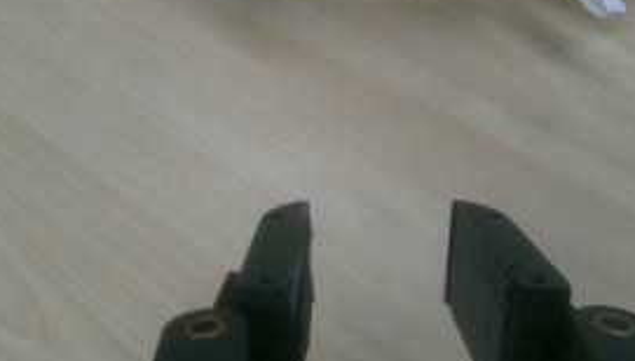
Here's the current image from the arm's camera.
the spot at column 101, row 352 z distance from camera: 14.4 centimeters
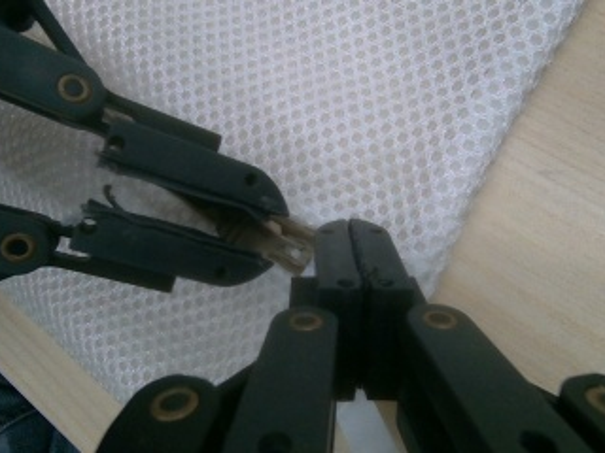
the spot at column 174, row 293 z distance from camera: 11.7 centimeters
